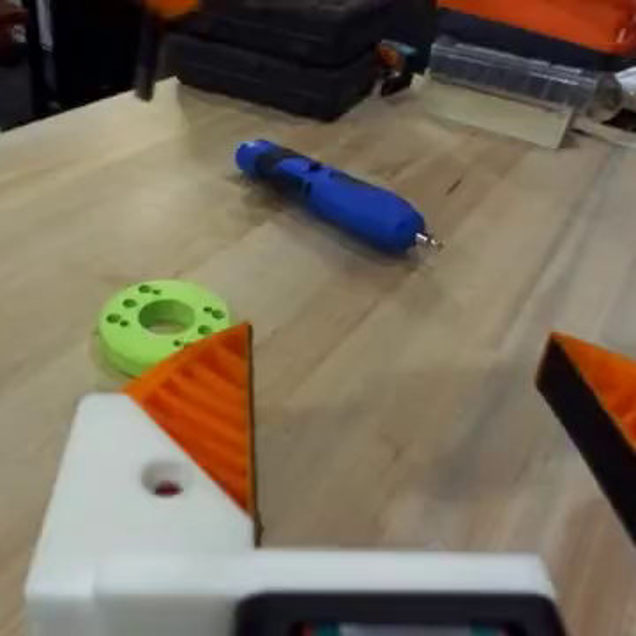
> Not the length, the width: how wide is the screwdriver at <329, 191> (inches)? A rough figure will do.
approximately 2in
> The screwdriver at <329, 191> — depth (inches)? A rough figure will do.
approximately 22in
